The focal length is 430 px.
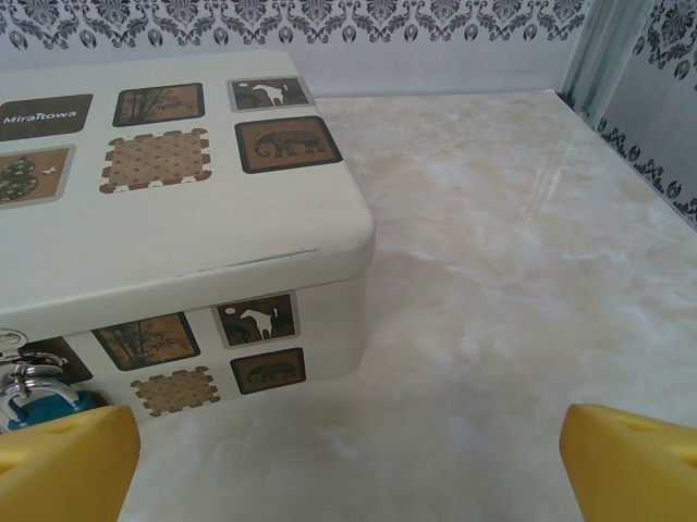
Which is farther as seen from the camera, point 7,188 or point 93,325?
point 7,188

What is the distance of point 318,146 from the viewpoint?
0.578 ft

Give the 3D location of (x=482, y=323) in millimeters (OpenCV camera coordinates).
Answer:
(69, 30, 220)

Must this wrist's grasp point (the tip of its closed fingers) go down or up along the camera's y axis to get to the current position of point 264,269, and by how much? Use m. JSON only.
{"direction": "up", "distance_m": 0.034}

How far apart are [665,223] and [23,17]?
1.757ft

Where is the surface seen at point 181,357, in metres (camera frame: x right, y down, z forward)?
(-0.062, 0.034, 0.157)

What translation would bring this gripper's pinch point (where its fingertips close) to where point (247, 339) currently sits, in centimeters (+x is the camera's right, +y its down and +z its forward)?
(-3.8, -0.8, 6.7)

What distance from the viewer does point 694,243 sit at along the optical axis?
26.7 cm

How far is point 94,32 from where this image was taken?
0.38m

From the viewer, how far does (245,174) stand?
0.526ft

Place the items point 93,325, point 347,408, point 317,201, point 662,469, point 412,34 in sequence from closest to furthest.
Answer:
point 662,469 < point 93,325 < point 317,201 < point 347,408 < point 412,34

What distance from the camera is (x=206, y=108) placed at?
0.20 meters

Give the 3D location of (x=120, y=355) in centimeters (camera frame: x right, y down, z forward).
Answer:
(-7.9, 3.1, 14.7)

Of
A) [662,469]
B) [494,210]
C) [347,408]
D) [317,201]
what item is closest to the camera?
[662,469]

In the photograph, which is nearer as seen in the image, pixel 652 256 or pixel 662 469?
pixel 662 469

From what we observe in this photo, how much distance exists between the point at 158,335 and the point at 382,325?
11.0 centimetres

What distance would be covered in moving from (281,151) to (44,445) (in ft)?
0.42

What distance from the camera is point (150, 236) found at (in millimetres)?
137

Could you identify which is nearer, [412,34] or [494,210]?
[494,210]

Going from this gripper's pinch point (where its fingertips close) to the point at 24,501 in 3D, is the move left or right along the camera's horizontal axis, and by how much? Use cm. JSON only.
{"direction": "left", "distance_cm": 4.8}

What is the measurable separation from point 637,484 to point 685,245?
257 millimetres

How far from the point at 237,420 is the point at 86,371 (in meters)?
0.06

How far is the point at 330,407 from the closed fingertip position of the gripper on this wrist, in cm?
9.8

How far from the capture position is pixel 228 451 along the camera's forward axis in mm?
172

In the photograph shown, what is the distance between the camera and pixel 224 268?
0.13 metres

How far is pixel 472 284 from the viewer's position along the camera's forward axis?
0.784ft

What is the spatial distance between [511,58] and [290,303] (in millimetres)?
410
